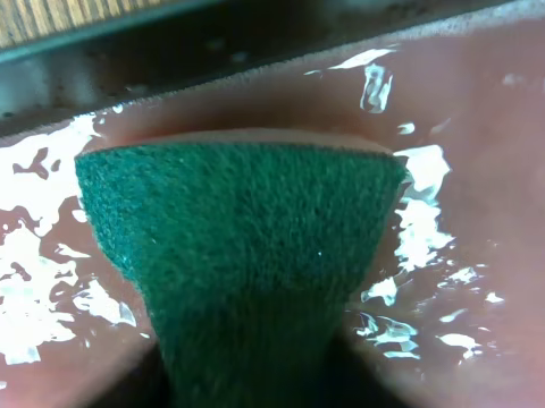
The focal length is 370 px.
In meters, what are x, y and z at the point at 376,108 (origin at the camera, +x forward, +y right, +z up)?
(0.077, 0.021, 0.020)

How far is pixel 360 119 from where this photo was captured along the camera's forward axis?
7.8 centimetres

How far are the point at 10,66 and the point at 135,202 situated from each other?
0.143 ft

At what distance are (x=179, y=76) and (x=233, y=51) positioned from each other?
1.2 centimetres

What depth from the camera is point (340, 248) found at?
0.065 meters

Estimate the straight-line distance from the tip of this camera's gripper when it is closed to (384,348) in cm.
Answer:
3.5

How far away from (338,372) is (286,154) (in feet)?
0.133

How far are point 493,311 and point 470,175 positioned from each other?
0.037 metres

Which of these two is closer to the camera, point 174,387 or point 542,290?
point 174,387

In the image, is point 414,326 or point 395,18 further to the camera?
point 414,326

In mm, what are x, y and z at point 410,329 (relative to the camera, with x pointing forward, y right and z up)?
(94, 35, -32)

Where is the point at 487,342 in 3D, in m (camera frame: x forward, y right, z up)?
(0.096, 0.055, -0.036)

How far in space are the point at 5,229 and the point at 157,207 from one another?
0.048 m

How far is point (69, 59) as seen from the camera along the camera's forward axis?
0.073 metres

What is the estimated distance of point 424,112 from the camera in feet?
0.256

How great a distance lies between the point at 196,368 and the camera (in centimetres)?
6.4

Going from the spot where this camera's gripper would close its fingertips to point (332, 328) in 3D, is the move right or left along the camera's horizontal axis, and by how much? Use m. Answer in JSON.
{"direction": "right", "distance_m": 0.017}

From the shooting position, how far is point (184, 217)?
6.0 centimetres

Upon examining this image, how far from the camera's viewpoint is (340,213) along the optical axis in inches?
2.49

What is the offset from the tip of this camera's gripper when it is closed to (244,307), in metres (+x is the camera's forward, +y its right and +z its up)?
(-0.032, 0.001, 0.016)

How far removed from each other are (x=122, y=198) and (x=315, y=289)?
0.037 m

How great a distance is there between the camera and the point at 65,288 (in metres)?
0.086

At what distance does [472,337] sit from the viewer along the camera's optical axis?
0.314ft

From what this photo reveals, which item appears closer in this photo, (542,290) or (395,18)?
(395,18)
